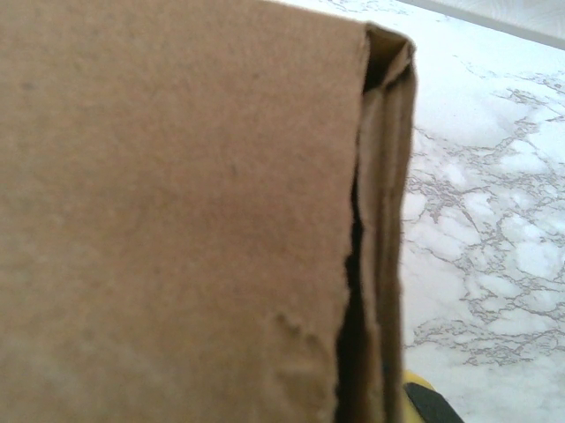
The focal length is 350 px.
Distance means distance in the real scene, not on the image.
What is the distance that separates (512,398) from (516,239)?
0.092m

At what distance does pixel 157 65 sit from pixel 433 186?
199 millimetres

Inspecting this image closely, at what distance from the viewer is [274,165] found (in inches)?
2.40

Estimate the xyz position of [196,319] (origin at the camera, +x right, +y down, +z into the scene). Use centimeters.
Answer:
(-1.3, 1.6, 5.2)

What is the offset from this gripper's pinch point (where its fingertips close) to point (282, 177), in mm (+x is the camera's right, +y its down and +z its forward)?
(-1, -42, -32)

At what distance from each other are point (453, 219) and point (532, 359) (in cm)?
8.6

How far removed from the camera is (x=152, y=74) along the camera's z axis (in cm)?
6.1

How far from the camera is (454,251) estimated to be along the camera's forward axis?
0.674ft

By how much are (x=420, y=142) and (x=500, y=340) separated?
0.422ft

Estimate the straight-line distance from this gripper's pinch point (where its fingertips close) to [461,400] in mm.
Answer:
135

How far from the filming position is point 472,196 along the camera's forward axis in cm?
22.2

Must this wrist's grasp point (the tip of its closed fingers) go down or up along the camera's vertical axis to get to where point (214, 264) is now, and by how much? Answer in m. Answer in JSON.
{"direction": "up", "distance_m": 0.028}

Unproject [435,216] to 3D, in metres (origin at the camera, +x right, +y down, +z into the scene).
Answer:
(0.094, 0.001, 0.213)

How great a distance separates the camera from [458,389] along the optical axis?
0.577ft

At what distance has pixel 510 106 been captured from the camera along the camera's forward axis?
0.843 ft

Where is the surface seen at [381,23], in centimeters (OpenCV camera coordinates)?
(7.9, -15.1, 27.2)

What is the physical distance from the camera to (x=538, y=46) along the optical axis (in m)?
0.287

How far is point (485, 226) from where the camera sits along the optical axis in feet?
0.705

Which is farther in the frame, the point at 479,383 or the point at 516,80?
the point at 516,80

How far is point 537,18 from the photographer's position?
30.5 cm

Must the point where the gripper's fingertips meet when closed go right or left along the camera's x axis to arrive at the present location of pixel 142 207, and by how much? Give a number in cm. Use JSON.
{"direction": "left", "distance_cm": 2.3}

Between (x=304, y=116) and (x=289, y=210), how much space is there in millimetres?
18

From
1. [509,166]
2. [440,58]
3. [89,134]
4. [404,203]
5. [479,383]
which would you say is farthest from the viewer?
[440,58]

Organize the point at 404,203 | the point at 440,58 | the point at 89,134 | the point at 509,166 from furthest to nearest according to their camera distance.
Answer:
the point at 440,58, the point at 509,166, the point at 404,203, the point at 89,134

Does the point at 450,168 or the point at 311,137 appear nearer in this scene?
the point at 311,137

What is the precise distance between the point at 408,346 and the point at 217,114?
0.548 ft

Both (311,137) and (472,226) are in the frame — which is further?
(472,226)
